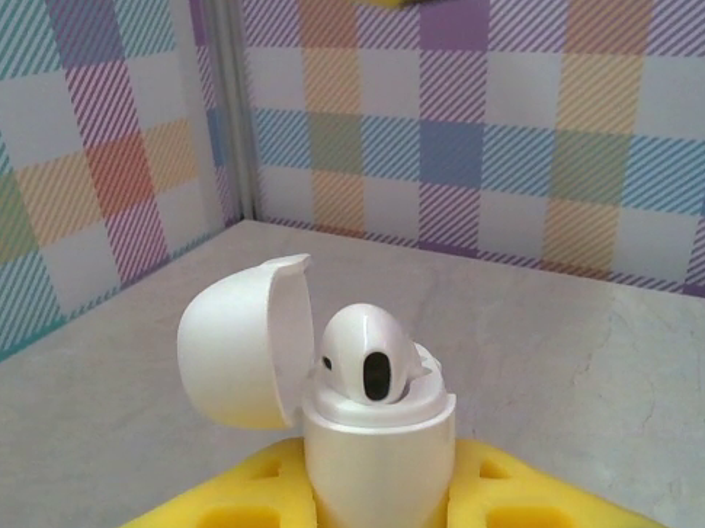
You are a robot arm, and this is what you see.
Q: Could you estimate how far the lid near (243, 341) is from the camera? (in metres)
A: It's roughly 0.068 metres from the lens.
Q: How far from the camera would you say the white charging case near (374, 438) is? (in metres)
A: The white charging case near (374, 438) sits about 0.066 metres away.
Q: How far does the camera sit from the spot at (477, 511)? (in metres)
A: 0.066 metres, roughly.
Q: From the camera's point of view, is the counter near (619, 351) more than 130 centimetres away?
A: No.
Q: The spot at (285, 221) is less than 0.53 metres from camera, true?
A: No.
